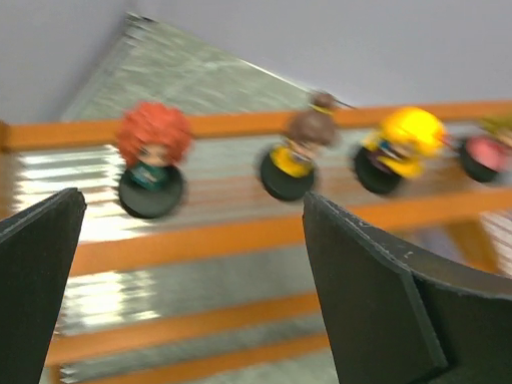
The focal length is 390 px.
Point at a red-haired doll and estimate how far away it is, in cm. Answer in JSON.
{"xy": [154, 132], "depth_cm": 21.9}
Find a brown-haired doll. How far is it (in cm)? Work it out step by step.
Location: (286, 172)
Edge pixels: (272, 194), (336, 102)
Span in the image = sqrt((336 - 272)^2 + (194 - 102)^2) = 112 px
Physical span: about 7.5 cm
Depth = focal length * physical span / span in the image = 390 * 7.5 / 112 = 26.1 cm
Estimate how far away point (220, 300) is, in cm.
51.6
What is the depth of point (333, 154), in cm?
30.5
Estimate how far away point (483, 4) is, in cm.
50.6
